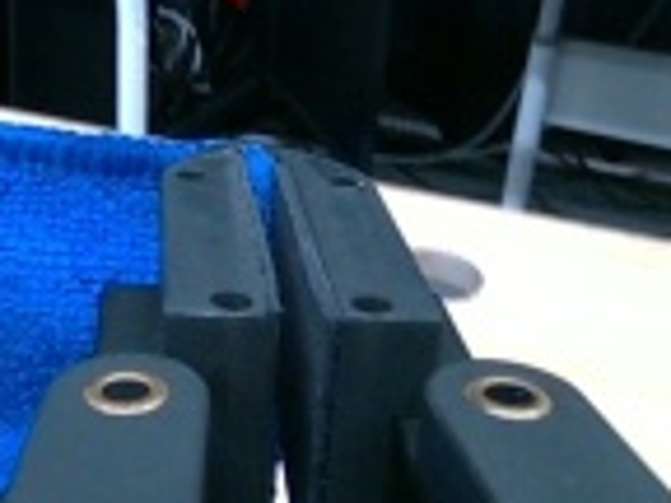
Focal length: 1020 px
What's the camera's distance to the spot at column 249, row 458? Looking through the camera, the spot at column 249, row 458 is about 0.08 m away.
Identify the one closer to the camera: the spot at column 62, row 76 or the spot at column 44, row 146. From the camera's viewpoint, the closer of the spot at column 62, row 76 and the spot at column 44, row 146 is the spot at column 44, row 146.
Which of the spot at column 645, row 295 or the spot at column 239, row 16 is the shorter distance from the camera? Comparing the spot at column 645, row 295 and the spot at column 239, row 16, the smaller distance from the camera belongs to the spot at column 645, row 295.
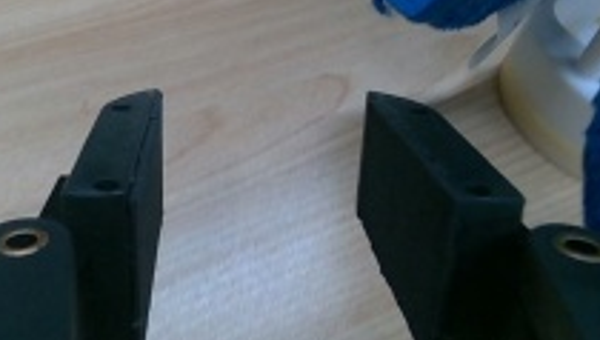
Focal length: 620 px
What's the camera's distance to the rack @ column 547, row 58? Looking through the camera, the rack @ column 547, row 58 is about 0.17 m away.
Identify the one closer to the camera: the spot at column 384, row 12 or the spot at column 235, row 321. From the camera's viewpoint, the closer of the spot at column 384, row 12 and the spot at column 235, row 321 is the spot at column 235, row 321.
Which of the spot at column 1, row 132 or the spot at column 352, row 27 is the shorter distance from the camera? Comparing the spot at column 1, row 132 and the spot at column 352, row 27, the smaller distance from the camera belongs to the spot at column 1, row 132.
